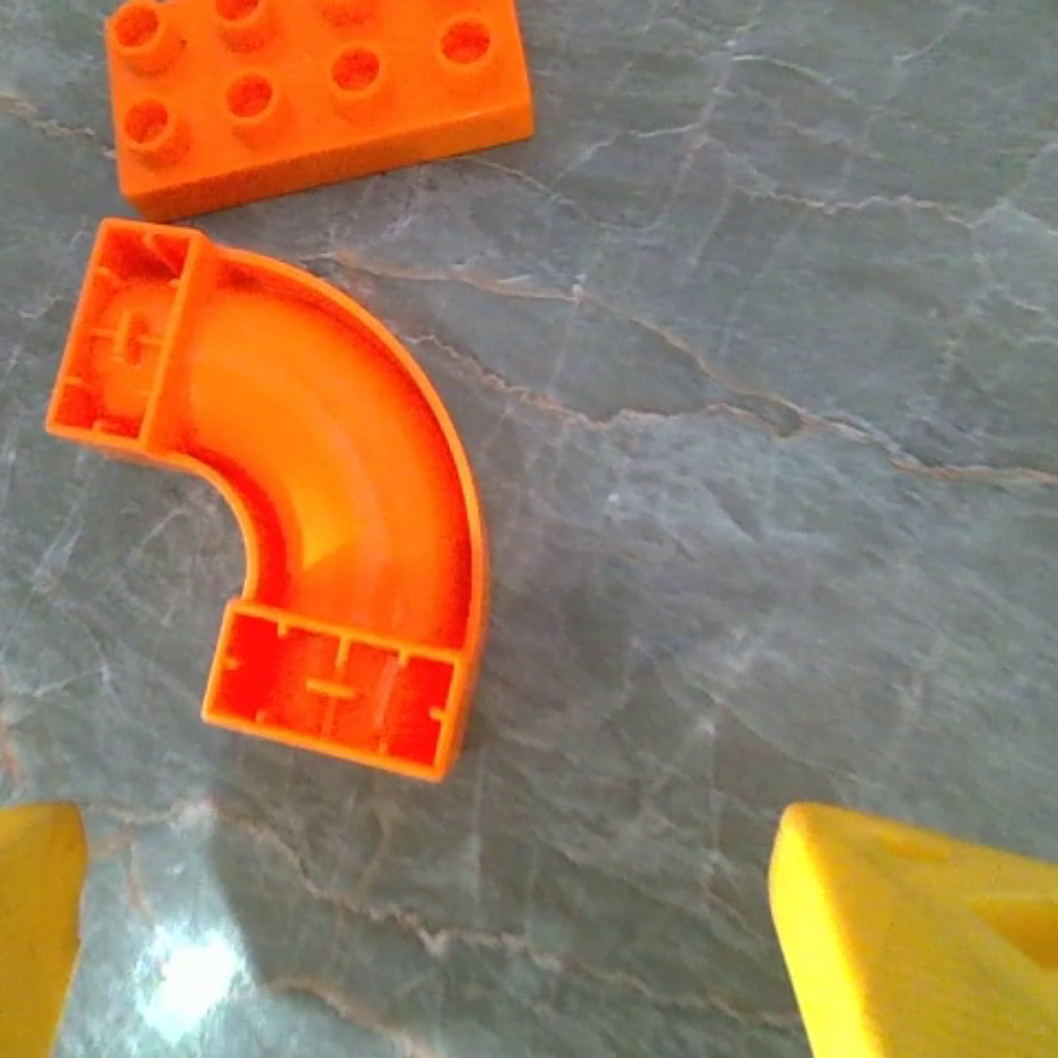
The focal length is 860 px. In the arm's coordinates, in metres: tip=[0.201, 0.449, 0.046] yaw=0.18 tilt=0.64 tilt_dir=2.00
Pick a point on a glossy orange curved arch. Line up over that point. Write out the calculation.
Glossy orange curved arch: pixel (375, 497)
Going straight down, the gripper lands at: (466, 805)
Gap right in the image: about -0.010 m
Gap up in the image: about 0.041 m
Image right, in the arm's axes = (cos(yaw), sin(yaw)) = (cos(0.18), sin(0.18)) = (0.984, 0.179)
Image up, in the arm's axes = (-sin(yaw), cos(yaw)) = (-0.179, 0.984)
Move = gap right * image right + gap up * image up = -0.010 * (0.984, 0.179) + 0.041 * (-0.179, 0.984) = (-0.017, 0.039) m
Target = tip + move = (0.201, 0.449) + (-0.017, 0.039) = (0.184, 0.488) m
Distance to move = sqrt((-0.017)^2 + 0.039^2) = 0.043 m
Lined up before the move (within 0.02 m)? 0.043 >= 0.02, so no
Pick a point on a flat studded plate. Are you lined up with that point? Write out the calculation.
Flat studded plate: pixel (320, 78)
Going straight down, the gripper lands at: (466, 805)
Gap right in the image: about -0.019 m
Gap up in the image: about 0.106 m
Image right, in the arm's axes = (cos(yaw), sin(yaw)) = (cos(0.18), sin(0.18)) = (0.984, 0.179)
Image up, in the arm's axes = (-sin(yaw), cos(yaw)) = (-0.179, 0.984)
Move = gap right * image right + gap up * image up = -0.019 * (0.984, 0.179) + 0.106 * (-0.179, 0.984) = (-0.038, 0.101) m
Target = tip + move = (0.201, 0.449) + (-0.038, 0.101) = (0.163, 0.550) m
Distance to move = sqrt((-0.038)^2 + 0.101^2) = 0.108 m
Lined up (within 0.02 m)? 0.108 >= 0.02, so no
